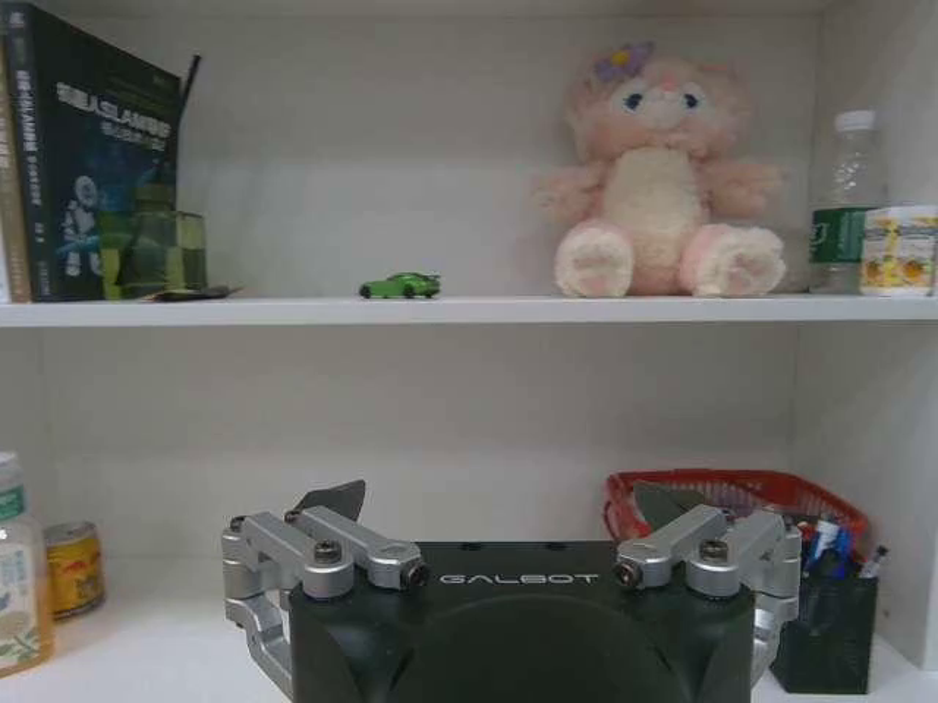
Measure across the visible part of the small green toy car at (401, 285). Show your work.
Physical span ~ 7.6 cm
Endpoints: (362, 285), (440, 285)
Apparent span = 440 - 362 = 78 px
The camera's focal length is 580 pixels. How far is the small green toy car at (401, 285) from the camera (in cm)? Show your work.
Distance = focal length * physical span / apparent span = 580 * 7.6 / 78 = 56.5 cm
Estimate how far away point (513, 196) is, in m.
0.699
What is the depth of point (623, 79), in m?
0.605
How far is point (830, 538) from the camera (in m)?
0.532
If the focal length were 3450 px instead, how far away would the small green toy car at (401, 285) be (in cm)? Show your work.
Distance = focal length * physical span / apparent span = 3450 * 7.6 / 78 = 336.2 cm
